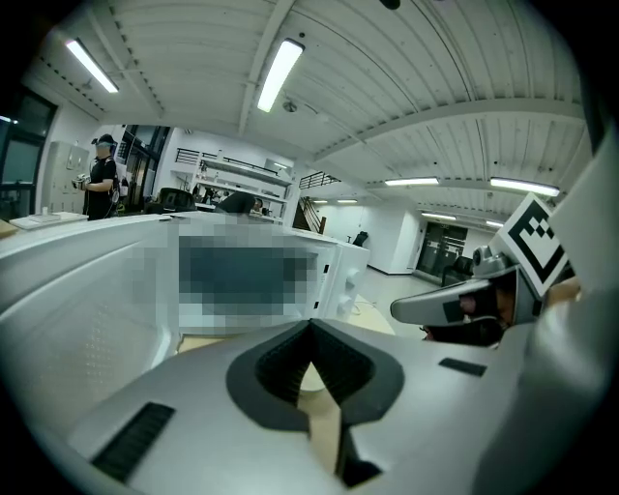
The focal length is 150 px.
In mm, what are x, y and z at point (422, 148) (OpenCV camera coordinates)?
(2053, -1787, 1943)

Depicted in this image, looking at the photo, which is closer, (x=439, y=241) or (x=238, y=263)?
(x=238, y=263)

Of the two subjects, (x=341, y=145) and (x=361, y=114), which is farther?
(x=341, y=145)

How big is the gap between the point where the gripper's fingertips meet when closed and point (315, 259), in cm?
24.0

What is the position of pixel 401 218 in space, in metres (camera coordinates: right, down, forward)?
(3.156, -0.955, 4.414)

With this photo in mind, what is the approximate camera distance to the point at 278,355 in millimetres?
66

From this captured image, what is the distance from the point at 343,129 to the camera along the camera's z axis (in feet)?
6.65

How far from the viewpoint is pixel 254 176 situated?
2968 mm

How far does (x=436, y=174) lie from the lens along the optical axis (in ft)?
8.21

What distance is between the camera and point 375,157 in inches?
107.41

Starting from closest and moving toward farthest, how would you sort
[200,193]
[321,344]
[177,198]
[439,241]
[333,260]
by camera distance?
[321,344] → [333,260] → [177,198] → [200,193] → [439,241]

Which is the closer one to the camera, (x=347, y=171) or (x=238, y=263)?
(x=238, y=263)

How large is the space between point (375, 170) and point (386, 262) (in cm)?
305.0

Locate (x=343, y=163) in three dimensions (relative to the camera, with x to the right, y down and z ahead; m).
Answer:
(0.954, -2.247, 3.573)

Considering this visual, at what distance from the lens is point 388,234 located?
15.692 feet

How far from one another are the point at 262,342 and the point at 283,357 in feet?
0.05

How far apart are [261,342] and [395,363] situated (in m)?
0.06

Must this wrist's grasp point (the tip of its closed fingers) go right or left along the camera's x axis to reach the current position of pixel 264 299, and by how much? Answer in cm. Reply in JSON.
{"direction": "left", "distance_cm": 11.1}

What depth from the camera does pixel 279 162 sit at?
4.02 metres

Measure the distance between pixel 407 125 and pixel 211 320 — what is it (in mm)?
2741

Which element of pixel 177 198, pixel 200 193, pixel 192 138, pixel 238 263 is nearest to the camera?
pixel 238 263

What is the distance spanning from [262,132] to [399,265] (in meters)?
5.83

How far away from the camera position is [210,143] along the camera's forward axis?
326.6 centimetres

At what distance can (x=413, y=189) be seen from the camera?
3.55 m

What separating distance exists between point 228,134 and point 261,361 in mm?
3930

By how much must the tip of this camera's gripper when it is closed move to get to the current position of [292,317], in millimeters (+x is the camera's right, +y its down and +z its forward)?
(-50, 133, 254)

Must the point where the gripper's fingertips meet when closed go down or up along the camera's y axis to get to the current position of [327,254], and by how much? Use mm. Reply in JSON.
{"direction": "up", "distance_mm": 35}
